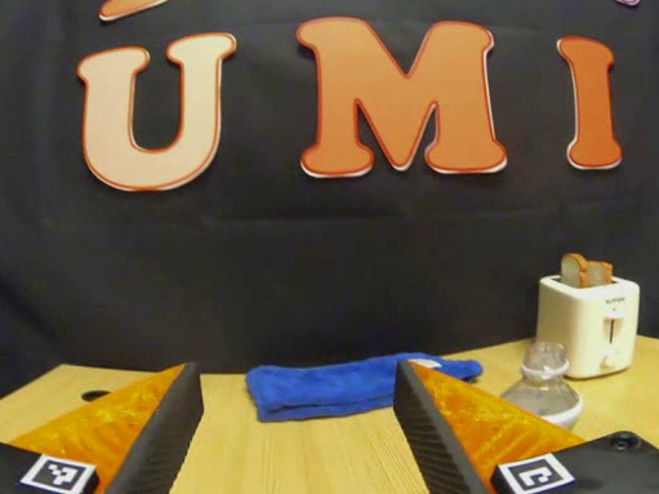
**The spot at (491, 121) — depth (inches)? Answer in JSON.**
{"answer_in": 25.9}

**Can you tell how far the spot at (479, 317) is from the camera (inches)? Answer in JSON.**
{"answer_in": 28.2}

**Give me the depth of the spot at (22, 392). Answer in inches. Answer in JSON.**
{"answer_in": 20.6}

**Of the spot at (200, 441) and the spot at (47, 311), which has the smaller depth? Answer in JSON.**
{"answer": "spot at (200, 441)"}

**How far are the spot at (47, 311) and the spot at (56, 401) from each other (inches)? Answer in JSON.**
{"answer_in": 10.1}

**Checking: how far is the spot at (56, 401) from my camera right now (inches)? Answer in JSON.**
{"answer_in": 20.5}

**Any idea how far the spot at (146, 274) is from the spot at (479, 317) (inches)? Answer in JSON.**
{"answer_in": 24.1}

